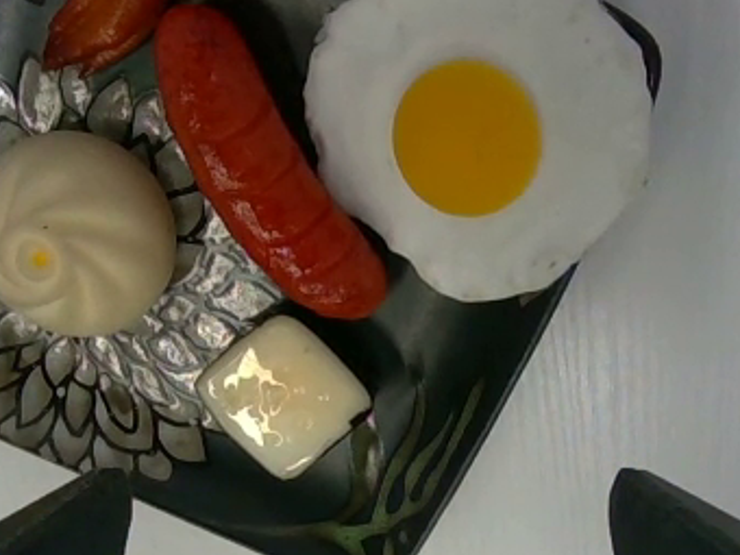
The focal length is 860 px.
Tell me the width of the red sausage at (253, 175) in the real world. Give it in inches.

Roughly 1.1 inches.

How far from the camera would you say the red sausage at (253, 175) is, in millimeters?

It's roughly 221 millimeters from the lens.

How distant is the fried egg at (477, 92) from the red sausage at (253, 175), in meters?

roughly 0.061 meters

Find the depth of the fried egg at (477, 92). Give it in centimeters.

Its depth is about 21.1 centimeters.

